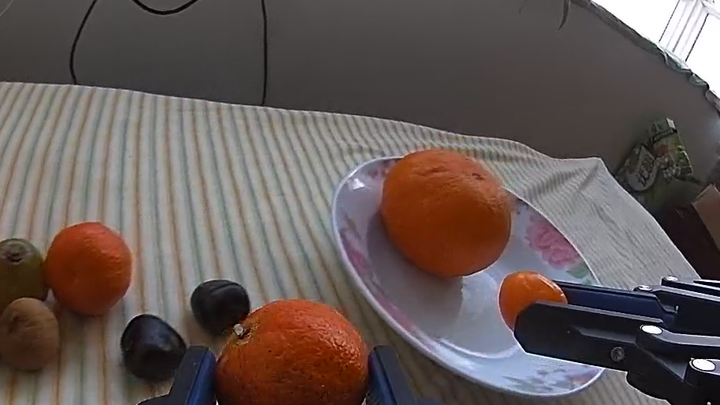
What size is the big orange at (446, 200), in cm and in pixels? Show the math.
Real size ≈ 6.5 cm
Edges: (438, 275), (452, 151)
Size in pixels = √((452 - 438)² + (275 - 151)²) = 125 px
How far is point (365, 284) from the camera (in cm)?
19.7
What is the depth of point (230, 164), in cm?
29.1
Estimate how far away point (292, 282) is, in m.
0.23
